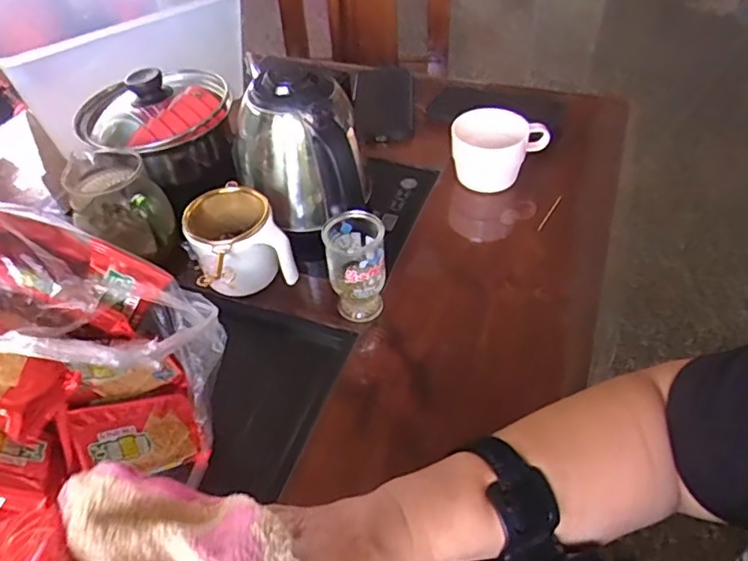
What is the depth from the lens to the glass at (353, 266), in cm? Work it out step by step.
Edges: (352, 210), (355, 323)
True span across the line of sight ≈ 9.6 cm
Span in the image = sqrt((355 - 352)^2 + (323 - 210)^2) = 113 px
Focal length ≈ 590 px
Distance from the camera = focal length * true span / span in the image = 590 * 9.6 / 113 = 50.1 cm
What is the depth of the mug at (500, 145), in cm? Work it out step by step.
Edges: (450, 136), (551, 136)
True span across the line of sight ≈ 11.0 cm
Span in the image = 551 - 450 = 101 px
Distance from the camera = focal length * true span / span in the image = 590 * 11.0 / 101 = 64.3 cm
